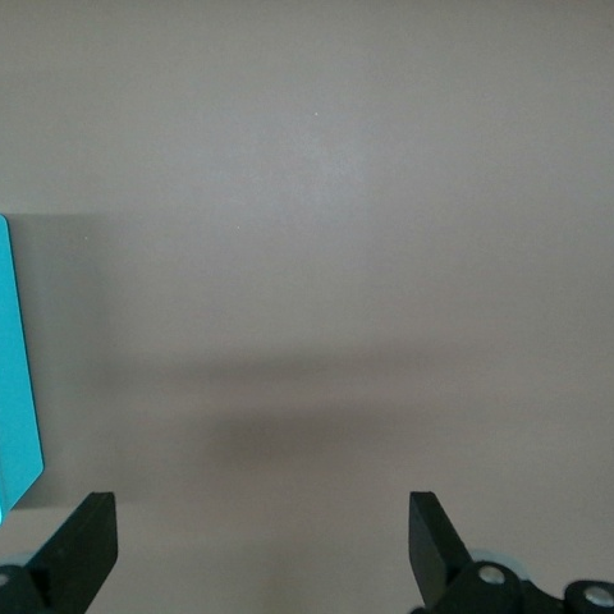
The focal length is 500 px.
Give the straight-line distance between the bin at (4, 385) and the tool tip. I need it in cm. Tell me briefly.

approx 43.5cm

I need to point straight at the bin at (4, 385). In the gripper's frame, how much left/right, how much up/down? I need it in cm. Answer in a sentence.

Shift 28.3cm left and 4.0cm down.

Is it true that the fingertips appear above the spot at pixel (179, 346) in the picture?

No.

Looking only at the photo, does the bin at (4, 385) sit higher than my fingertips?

Yes.

